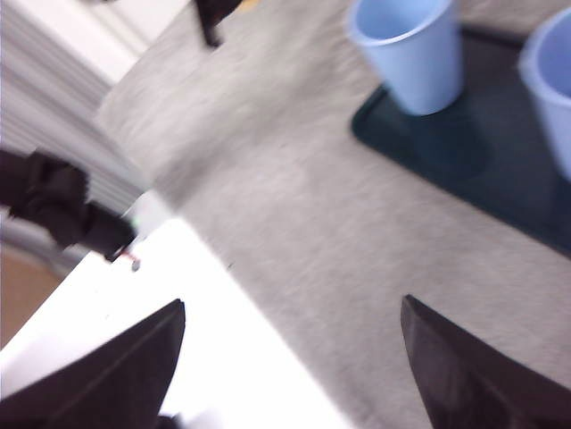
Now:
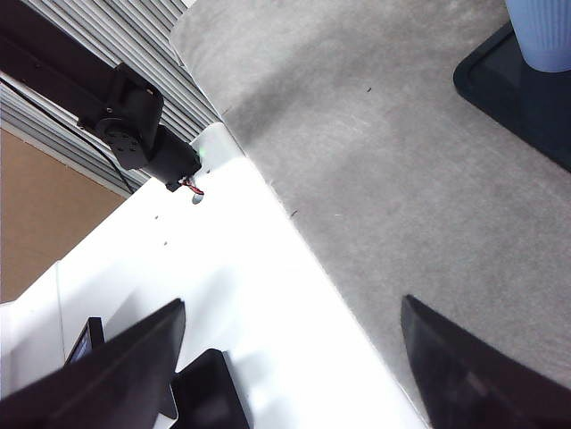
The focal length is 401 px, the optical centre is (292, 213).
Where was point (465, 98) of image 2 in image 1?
[363, 143]
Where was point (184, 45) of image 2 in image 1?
[112, 122]
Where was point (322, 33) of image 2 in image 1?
[237, 100]
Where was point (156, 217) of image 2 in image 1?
[96, 292]
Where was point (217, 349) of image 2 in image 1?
[166, 415]
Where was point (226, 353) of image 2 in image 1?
[176, 417]
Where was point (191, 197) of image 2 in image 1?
[130, 266]
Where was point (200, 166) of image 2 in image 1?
[136, 234]
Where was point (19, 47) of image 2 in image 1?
out of view
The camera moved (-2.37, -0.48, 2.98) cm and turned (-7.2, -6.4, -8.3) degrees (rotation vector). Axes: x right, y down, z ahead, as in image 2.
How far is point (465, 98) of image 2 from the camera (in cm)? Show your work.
Same point in image 1: (363, 143)
Lens distortion: small
Without the rotation = (363, 143) rotated by (7.2, 6.4, 8.3) degrees = (427, 102)
Shift in x = 427 - 465 = -38 px
Pixels from centre = 427 - 292 = 135 px
Depth = (focal length × move right - pixels from centre × move ahead) / shift = (401 × (-2.37) - 135 × 2.98) / (-38) = (-950.37 - 402.3) / (-38) = -1352.67 / (-38) = 35.6 cm
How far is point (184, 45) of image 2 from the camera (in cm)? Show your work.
Same point in image 1: (112, 122)
Lens distortion: small
Without the rotation = (112, 122) rotated by (7.2, 6.4, 8.3) degrees = (176, 50)
Shift in x = 176 - 184 = -8 px, too small to triangulate
Depth by eye ≈ 69.1 cm
